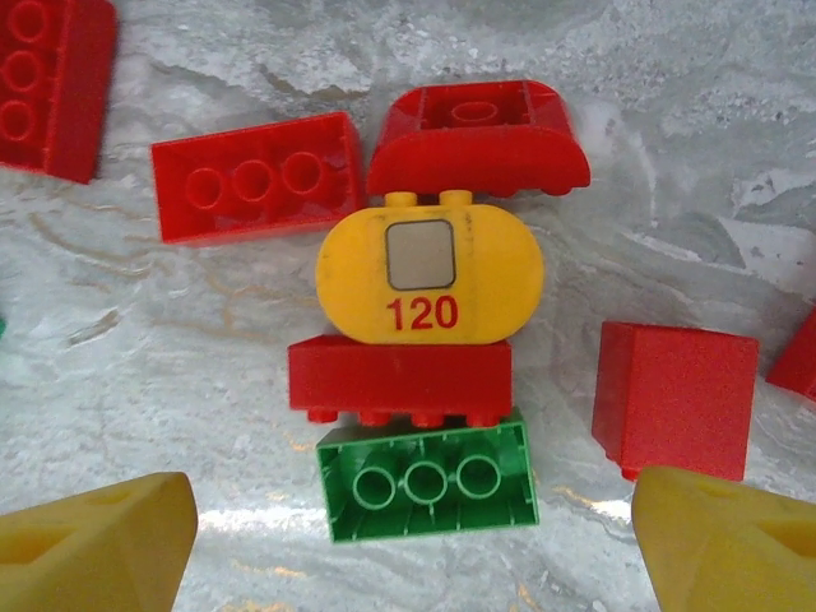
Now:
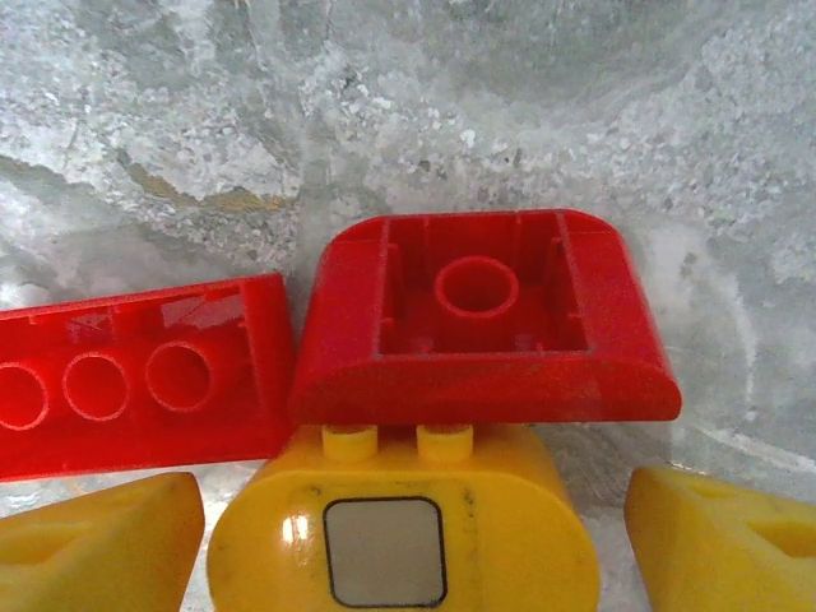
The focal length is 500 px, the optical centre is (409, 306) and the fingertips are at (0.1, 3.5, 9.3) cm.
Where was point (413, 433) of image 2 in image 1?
[437, 198]
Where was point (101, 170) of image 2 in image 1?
[249, 77]
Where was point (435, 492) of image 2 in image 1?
[449, 216]
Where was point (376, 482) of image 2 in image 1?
[416, 212]
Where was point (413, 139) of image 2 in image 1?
[440, 54]
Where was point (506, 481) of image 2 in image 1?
[489, 208]
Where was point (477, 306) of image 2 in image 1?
[474, 117]
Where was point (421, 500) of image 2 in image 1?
[441, 221]
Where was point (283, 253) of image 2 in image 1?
[359, 125]
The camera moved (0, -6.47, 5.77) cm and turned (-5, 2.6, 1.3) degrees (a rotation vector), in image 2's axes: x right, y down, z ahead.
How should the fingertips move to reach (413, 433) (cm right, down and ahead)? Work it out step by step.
Same point in image 1: (437, 198)
Lens distortion: small
Corrected for the turn = (437, 198) rotated by (5, -2.6, -1.3) degrees = (412, 151)
Shift in y = 151 - 433 = -282 px
Pixels from centre = 151 - 306 = -155 px
Depth = (focal length * move down - pixels from centre * move ahead) / shift = (500 * (-6.47) - (-155) * 5.77) / (-282) = (-3235 - (-894.35)) / (-282) = -2340.65 / (-282) = 8.3 cm
Right of the camera = (x - centre x) * depth / focal length = (413 - 409) * 8.3 / 500 = 0.1 cm
Down from the camera = (y - centre y) * depth / focal length = (433 - 306) * 8.3 / 500 = 2.1 cm
Offset = (right, down, depth) - fingertips = (0.1, 2.1, 8.3) - (0.1, 3.5, 9.3) = (0.0, -1.4, -1.0) cm
Would closing now pinch that exact spot? maybe
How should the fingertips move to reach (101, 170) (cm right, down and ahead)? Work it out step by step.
Same point in image 1: (249, 77)
Lens distortion: small
Corrected for the turn = (249, 77) rotated by (5, -2.6, -1.3) degrees = (210, 22)
Shift in y = 22 - 170 = -148 px
Pixels from centre = 22 - 306 = -284 px
Depth = (focal length * move down - pixels from centre * move ahead) / shift = (500 * (-6.47) - (-284) * 5.77) / (-148) = (-3235 - (-1638.68)) / (-148) = -1596.32 / (-148) = 10.8 cm
Right of the camera ≈ -6.8 cm
Down from the camera ≈ -3.0 cm
Offset = (right, down, depth) - fingertips = (-6.8, -3.0, 10.8) - (0.1, 3.5, 9.3) = (-6.9, -6.5, 1.5) cm
Would closing now pinch that exact spot? no
